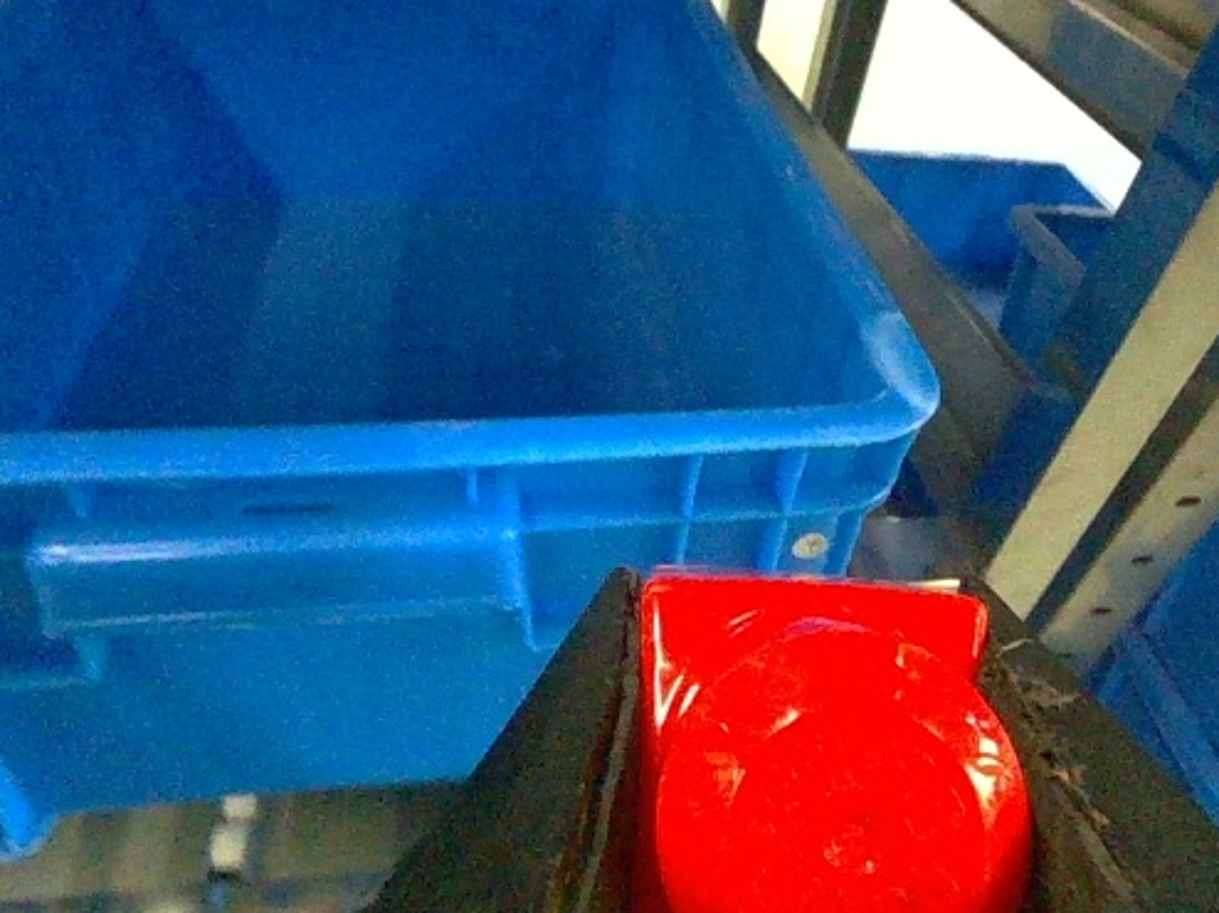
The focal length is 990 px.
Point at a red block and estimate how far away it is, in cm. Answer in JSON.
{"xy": [820, 776], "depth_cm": 6.8}
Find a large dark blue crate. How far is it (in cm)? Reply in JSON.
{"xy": [381, 270], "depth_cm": 58.6}
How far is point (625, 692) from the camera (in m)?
0.076
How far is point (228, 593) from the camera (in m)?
0.223
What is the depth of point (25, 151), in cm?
42.6
